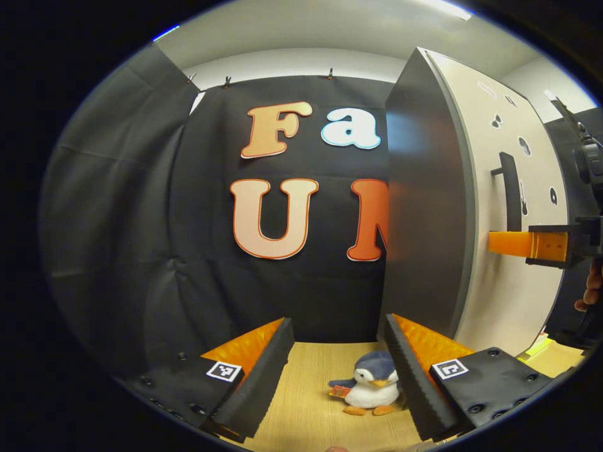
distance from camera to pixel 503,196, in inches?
7.0 inches
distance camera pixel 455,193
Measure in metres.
0.227 metres
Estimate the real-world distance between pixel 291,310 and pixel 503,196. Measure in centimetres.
71.7 centimetres
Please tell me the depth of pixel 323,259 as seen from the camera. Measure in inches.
25.6 inches
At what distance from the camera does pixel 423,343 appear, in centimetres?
8.1 centimetres
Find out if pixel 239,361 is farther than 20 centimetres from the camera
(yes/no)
no
